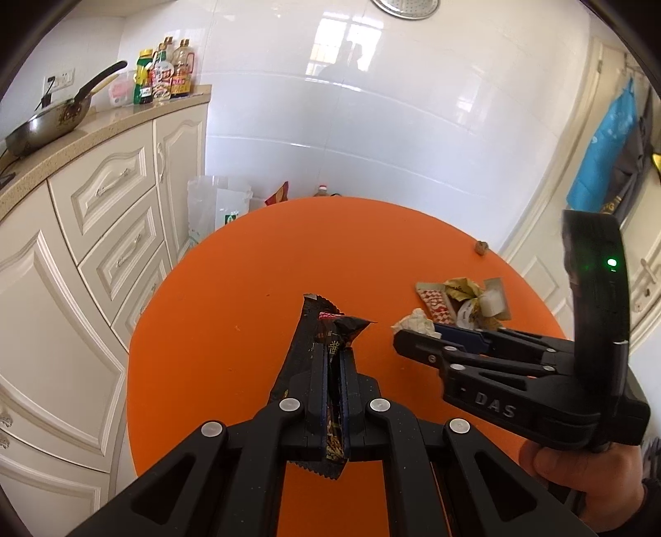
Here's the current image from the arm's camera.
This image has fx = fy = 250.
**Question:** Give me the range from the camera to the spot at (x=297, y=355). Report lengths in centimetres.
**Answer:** Somewhere near 12.6 centimetres.

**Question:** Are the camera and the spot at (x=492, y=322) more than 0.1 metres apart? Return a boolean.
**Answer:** True

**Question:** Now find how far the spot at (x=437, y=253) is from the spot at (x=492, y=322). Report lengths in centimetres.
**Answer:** Best guess: 12.9 centimetres.

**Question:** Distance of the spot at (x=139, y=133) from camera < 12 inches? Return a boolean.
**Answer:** False

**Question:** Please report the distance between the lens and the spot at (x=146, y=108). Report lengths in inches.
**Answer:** 17.5 inches, roughly.

